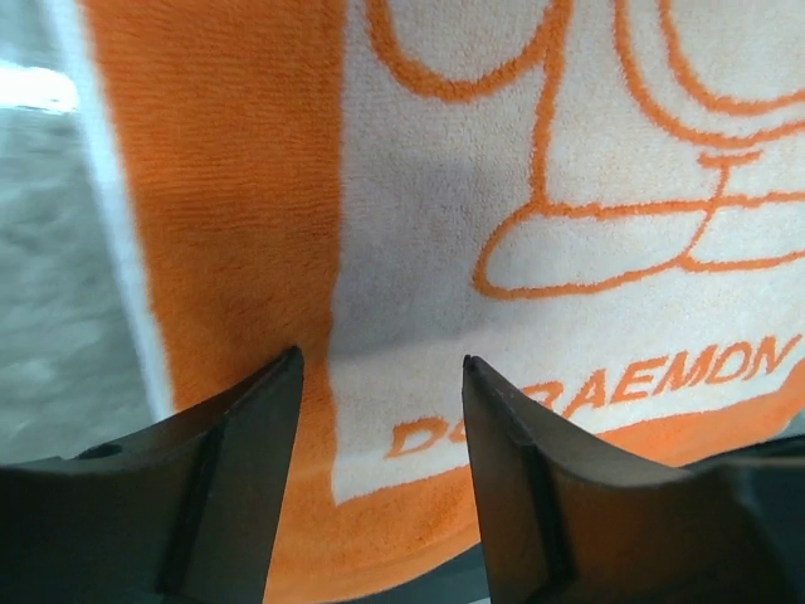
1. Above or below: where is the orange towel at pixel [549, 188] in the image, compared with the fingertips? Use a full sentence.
The orange towel at pixel [549, 188] appears above the fingertips in the image.
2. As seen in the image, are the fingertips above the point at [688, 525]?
Yes.
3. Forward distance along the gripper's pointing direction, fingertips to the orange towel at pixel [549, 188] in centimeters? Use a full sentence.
The approach depth from the fingertips to the orange towel is about 3.5cm.
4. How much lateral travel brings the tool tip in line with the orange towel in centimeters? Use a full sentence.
Relative to the jaws, the side-to-side position of the orange towel is 4.8cm to the right.
